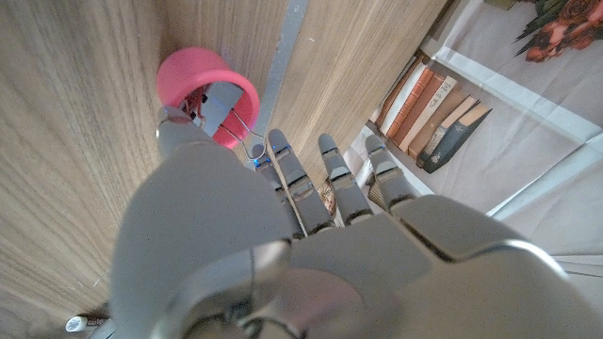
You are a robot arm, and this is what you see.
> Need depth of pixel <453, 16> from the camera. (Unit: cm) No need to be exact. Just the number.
29
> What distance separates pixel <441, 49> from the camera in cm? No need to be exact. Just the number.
30
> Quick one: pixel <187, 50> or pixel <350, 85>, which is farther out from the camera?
pixel <350, 85>
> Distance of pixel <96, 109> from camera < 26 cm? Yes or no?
yes
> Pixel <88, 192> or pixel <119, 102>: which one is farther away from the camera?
pixel <88, 192>
